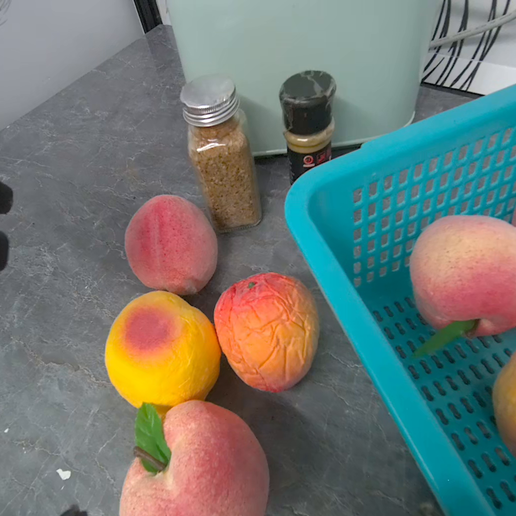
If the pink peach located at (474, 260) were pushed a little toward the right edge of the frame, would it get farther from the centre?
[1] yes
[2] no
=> 1
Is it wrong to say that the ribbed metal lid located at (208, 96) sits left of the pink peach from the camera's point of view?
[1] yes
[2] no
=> 2
